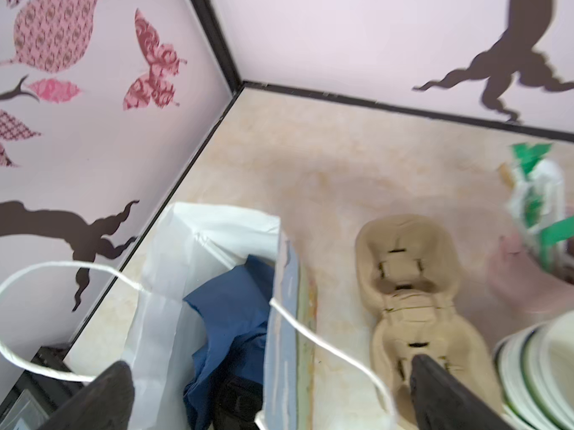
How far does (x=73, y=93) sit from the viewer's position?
469 millimetres

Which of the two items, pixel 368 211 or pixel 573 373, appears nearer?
pixel 573 373

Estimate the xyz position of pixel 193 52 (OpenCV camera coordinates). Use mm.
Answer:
(-221, -356, 655)

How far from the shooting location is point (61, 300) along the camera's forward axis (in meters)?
0.555

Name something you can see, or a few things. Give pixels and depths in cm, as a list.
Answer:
- table (316, 163): 59.4 cm
- handles (6, 284): 46.0 cm

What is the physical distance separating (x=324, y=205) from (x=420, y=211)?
0.164 m

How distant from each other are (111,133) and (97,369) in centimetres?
41.7

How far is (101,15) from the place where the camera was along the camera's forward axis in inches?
18.49

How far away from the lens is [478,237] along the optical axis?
0.459 metres

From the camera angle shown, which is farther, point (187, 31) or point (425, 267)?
point (187, 31)

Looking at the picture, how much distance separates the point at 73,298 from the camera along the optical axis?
1.898ft

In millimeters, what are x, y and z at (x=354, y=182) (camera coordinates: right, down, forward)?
(128, -60, 555)

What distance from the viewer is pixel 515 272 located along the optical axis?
35.1cm

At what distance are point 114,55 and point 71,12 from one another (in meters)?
0.083

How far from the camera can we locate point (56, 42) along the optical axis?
1.400 ft

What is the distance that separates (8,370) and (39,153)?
39.4cm

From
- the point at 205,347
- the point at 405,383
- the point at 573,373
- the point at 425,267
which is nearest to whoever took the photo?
the point at 573,373

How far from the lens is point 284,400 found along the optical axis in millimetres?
239
